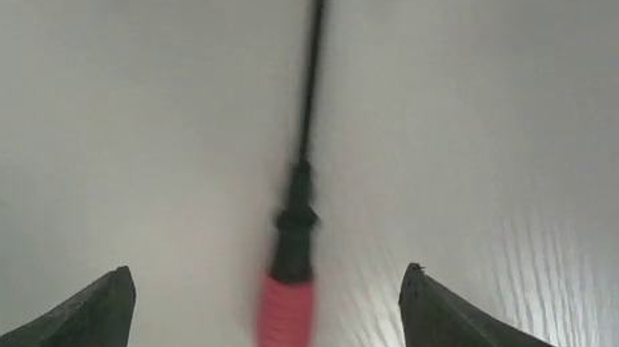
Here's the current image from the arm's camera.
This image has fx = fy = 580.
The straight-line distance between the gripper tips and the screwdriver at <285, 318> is 9 centimetres.
